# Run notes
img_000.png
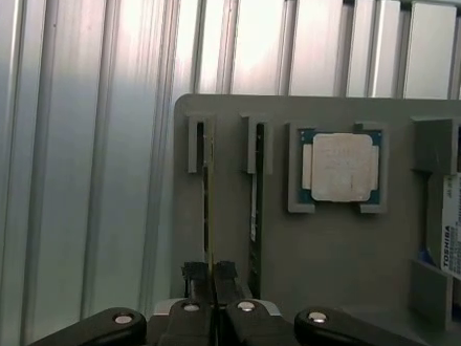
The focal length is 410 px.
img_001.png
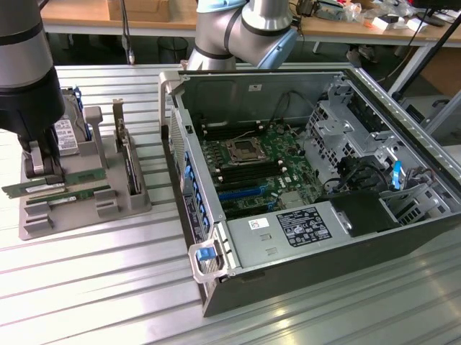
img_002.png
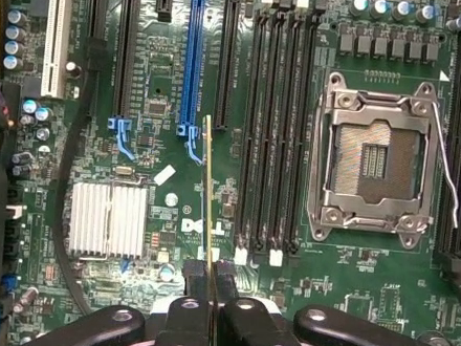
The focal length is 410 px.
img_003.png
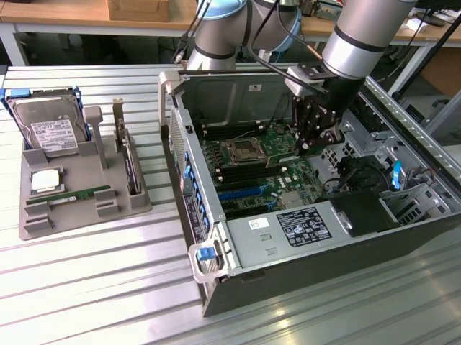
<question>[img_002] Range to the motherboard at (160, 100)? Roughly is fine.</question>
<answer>10 inches</answer>
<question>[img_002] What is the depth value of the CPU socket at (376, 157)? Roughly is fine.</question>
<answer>10 inches</answer>
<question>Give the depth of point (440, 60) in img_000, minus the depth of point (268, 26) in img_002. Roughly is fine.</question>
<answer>2 inches</answer>
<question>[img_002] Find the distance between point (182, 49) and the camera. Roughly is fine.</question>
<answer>10 inches</answer>
